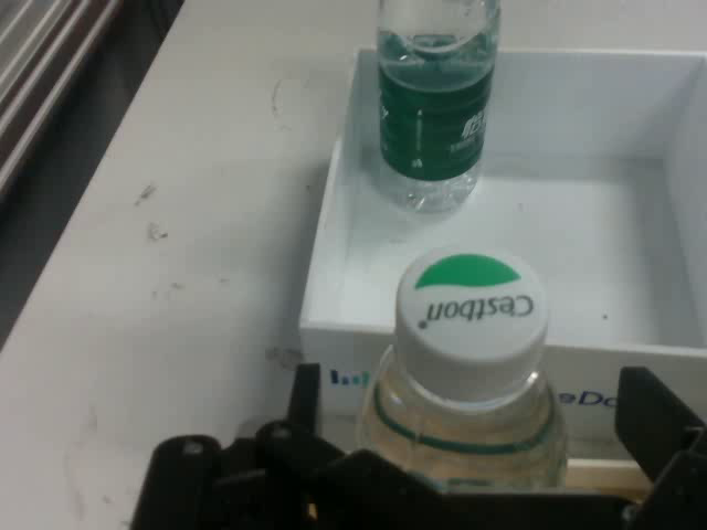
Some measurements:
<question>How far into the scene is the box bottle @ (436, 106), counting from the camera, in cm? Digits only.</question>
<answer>34.1</answer>
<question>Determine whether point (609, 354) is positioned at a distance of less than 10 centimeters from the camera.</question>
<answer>No</answer>
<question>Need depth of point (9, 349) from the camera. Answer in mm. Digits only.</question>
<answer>370</answer>
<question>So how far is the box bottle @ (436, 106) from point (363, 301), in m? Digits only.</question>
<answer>0.113</answer>
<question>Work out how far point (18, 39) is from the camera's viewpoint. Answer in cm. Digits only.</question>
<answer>63.2</answer>
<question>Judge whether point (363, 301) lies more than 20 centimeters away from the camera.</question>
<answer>Yes</answer>
